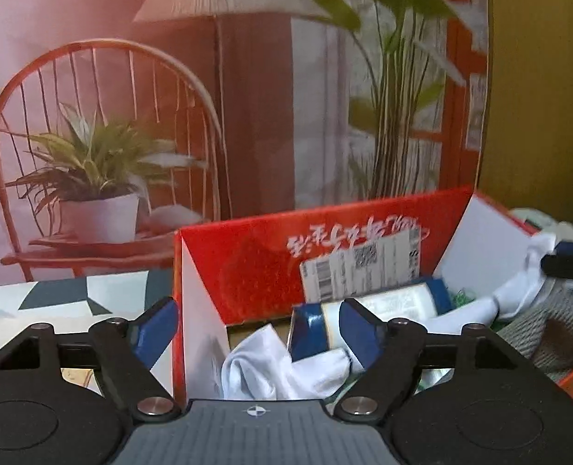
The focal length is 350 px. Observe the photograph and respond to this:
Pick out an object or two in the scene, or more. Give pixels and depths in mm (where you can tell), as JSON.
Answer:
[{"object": "blue-and-white package", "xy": [379, 308]}, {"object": "red box", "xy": [249, 252], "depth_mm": 275}, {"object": "patterned sheet", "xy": [46, 298], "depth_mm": 356}, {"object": "crumpled white cloth", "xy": [264, 372]}]

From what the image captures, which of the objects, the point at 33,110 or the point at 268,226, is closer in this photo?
the point at 268,226

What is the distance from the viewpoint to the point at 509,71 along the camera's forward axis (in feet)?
1.552

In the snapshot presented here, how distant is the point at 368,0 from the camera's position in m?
0.394

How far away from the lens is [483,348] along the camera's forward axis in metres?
0.085

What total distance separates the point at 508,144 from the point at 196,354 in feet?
2.093

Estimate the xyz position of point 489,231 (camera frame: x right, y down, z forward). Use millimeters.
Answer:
(188, 1, 280)

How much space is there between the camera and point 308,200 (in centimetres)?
54.2

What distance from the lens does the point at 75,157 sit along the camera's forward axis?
0.421 meters

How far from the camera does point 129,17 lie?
1.131ft

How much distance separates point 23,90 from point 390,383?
530 millimetres

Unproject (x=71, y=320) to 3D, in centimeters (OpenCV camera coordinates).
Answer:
(-23.8, 10.1, 32.6)

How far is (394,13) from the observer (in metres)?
0.409

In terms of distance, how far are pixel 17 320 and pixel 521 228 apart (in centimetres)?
53.8

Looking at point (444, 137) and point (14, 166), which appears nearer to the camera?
point (14, 166)

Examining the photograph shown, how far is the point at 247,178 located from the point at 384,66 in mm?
263

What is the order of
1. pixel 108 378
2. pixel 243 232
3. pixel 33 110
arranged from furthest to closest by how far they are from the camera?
pixel 33 110 → pixel 243 232 → pixel 108 378

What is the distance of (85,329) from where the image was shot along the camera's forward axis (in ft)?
1.030
